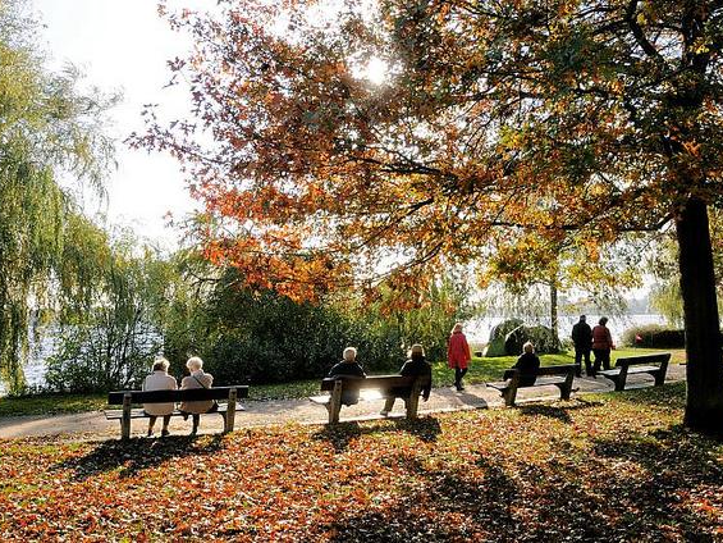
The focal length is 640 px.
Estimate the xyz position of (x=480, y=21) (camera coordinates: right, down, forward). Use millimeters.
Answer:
(1383, -2910, 7442)

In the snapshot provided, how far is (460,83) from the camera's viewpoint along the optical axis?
7.24m

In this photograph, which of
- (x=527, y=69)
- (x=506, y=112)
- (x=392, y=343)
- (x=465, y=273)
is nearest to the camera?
(x=527, y=69)

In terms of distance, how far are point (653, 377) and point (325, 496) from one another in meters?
12.6

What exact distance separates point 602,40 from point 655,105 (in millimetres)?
1525

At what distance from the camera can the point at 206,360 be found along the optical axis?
18163 millimetres

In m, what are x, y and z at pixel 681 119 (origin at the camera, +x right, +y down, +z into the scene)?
(3.31, -1.57, 6.67)

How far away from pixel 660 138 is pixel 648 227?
9.77 ft

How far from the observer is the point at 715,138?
684cm

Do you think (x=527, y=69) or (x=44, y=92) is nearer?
(x=527, y=69)

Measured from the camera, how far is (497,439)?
9104mm

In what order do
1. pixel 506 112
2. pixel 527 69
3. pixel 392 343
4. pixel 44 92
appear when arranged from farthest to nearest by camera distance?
pixel 392 343
pixel 44 92
pixel 506 112
pixel 527 69

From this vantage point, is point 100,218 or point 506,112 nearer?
point 506,112

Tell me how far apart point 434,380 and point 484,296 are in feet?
35.4

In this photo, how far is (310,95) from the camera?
7164mm

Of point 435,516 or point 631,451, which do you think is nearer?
point 435,516

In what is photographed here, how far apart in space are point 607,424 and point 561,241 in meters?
3.13

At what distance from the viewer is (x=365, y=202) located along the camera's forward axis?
8.39 metres

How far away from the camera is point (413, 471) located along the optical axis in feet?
24.4

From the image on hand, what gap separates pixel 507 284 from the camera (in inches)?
373

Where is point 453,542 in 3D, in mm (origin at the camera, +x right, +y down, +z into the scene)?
(768, 2260, 5337)

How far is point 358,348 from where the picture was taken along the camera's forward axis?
21.0 metres

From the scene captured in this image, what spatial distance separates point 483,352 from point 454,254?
21813 mm
